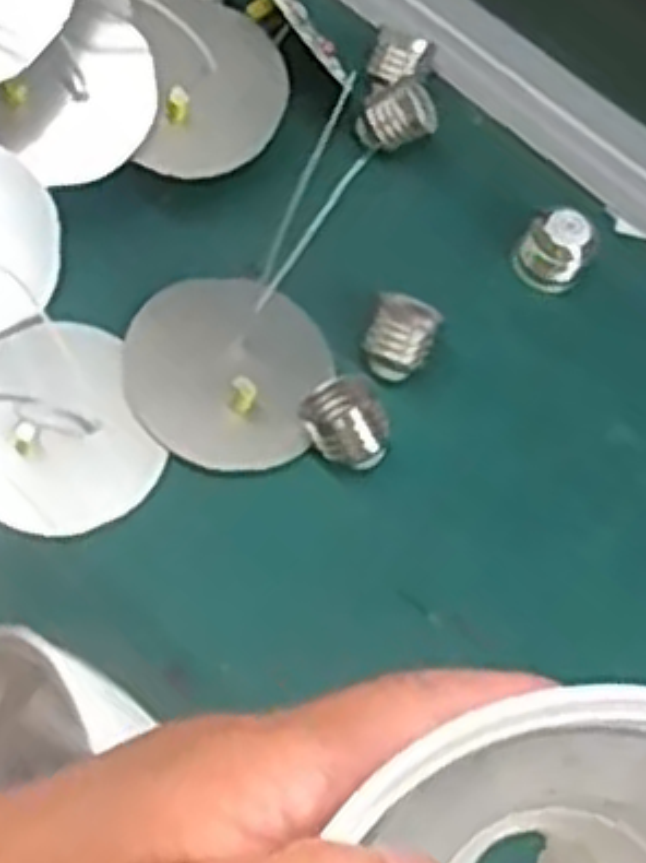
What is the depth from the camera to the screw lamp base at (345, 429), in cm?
46.5
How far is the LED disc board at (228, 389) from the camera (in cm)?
47.3
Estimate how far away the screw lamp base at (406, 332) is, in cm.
48.4
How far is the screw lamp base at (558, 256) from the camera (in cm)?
50.8
